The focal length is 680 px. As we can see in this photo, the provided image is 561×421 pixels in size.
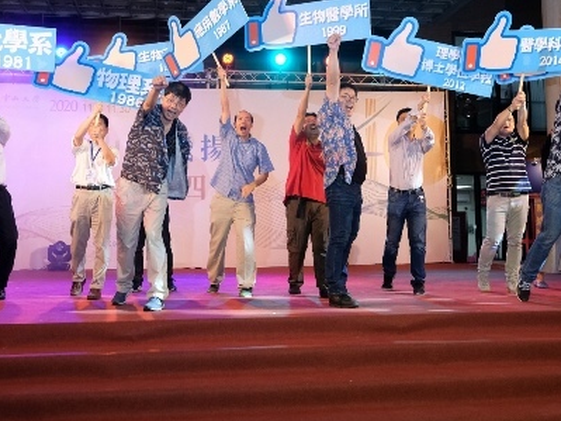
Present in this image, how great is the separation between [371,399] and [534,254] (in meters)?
2.27

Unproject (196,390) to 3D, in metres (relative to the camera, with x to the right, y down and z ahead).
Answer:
(-0.44, 0.94, 3.63)

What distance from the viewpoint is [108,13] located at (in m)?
13.8

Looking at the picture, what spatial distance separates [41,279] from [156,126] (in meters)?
4.08

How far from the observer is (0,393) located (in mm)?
3537

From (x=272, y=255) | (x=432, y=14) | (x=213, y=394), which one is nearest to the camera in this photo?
(x=213, y=394)

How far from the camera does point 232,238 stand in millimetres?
10971

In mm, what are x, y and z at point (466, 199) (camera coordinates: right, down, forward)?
(4306, -271, 15916)

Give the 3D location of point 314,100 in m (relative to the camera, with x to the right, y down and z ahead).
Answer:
(0.53, -1.71, 10.56)

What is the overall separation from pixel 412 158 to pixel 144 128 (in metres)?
2.56

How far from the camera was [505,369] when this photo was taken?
13.3ft

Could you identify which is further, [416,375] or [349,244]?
[349,244]

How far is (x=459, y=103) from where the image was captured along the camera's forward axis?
15.2m

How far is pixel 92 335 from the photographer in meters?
4.13

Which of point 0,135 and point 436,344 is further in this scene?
point 0,135

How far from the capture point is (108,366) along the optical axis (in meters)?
3.82

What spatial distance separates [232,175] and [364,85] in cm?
549

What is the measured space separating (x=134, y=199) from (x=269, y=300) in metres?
1.41

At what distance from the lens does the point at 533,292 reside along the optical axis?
6333 mm

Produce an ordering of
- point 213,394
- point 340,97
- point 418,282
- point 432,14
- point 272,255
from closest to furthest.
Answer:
point 213,394 < point 340,97 < point 418,282 < point 272,255 < point 432,14

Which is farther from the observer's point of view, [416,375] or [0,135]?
[0,135]

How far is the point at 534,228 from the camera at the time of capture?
11.3m

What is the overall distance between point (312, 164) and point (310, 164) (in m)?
0.03
